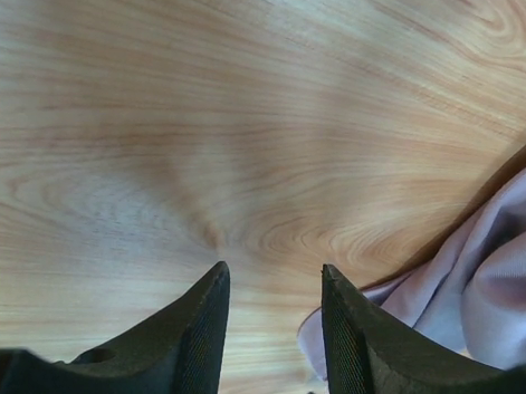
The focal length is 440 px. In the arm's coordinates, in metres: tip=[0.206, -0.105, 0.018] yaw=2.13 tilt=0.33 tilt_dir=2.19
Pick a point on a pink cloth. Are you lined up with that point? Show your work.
Pink cloth: pixel (523, 286)
Going straight down, the gripper lands at: (262, 245)
Offset right in the picture ≈ 0.091 m
Offset up in the picture ≈ -0.016 m
Picture right, in the arm's axes = (cos(yaw), sin(yaw)) = (cos(2.13), sin(2.13)) = (-0.531, 0.848)
Picture up, in the arm's axes = (-sin(yaw), cos(yaw)) = (-0.848, -0.531)
Move = offset right × picture right + offset up × picture up = 0.091 × (-0.531, 0.848) + (-0.016) × (-0.848, -0.531) = (-0.035, 0.086) m
New position = tip + move = (0.206, -0.105) + (-0.035, 0.086) = (0.171, -0.019) m
Distance to move = √((-0.035)² + 0.086²) = 0.093 m
Lined up (within 0.02 m)? 0.093 ≥ 0.02, so no
